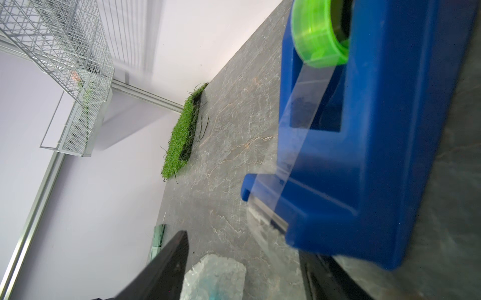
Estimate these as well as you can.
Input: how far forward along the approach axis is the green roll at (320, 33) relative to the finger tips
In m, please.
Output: 0.014
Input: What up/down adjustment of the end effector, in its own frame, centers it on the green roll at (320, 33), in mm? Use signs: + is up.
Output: +95
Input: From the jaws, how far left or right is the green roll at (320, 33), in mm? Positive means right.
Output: +30
